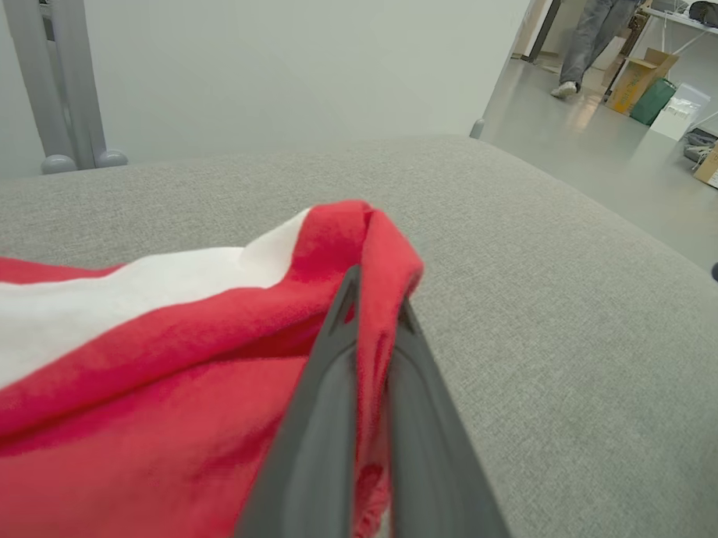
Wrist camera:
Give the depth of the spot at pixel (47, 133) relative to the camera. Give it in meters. 0.490
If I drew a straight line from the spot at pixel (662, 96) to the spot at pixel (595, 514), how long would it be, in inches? 140.8
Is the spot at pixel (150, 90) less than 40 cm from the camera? No.
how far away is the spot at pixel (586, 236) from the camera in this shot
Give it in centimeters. 39.2
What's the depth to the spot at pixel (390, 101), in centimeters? 83.7
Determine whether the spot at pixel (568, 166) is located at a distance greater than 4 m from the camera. No.
